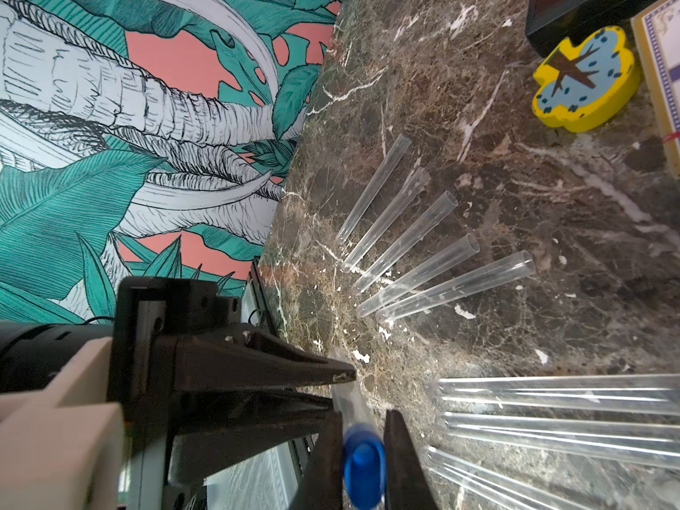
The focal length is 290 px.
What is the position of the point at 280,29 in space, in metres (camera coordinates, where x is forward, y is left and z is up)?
(0.601, 0.118, 0.426)

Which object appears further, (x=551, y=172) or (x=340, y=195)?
(x=340, y=195)

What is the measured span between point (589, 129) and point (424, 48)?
220 mm

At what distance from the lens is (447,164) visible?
0.26 m

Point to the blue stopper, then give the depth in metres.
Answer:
(365,463), 0.082 metres

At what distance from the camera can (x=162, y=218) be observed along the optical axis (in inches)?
25.85

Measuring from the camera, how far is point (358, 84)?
44.4 centimetres

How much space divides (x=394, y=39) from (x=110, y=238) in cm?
65.2

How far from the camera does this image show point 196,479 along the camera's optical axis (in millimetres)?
119

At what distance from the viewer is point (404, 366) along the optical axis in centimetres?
25.0

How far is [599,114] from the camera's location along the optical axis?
0.500 ft

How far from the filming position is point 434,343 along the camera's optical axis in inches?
9.00

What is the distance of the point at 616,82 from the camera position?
0.14 m

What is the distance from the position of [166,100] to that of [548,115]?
0.65m

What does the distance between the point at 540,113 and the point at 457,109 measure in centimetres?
9.4

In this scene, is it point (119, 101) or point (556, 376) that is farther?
point (119, 101)

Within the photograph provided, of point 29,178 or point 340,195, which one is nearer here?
point 340,195

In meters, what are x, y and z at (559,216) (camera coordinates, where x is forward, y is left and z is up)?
(0.168, -0.136, 0.022)
